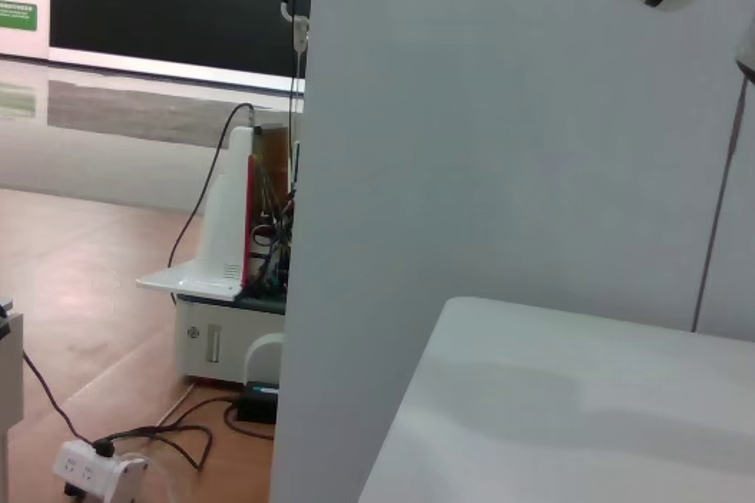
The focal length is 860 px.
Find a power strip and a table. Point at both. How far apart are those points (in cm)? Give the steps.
Power strip: pixel (98, 470), depth ≈ 155.3 cm
Table: pixel (592, 452), depth ≈ 50.1 cm
Difference across the image ≈ 73.2 cm
Depth difference = 155.3 - 50.1 = 105.2 cm
Total distance = sqrt(difference across the image^2 + depth difference^2) = sqrt(73.2^2 + 105.2^2) = 128.2 cm
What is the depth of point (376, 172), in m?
0.78
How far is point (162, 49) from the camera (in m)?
4.86
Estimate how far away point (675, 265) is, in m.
0.76
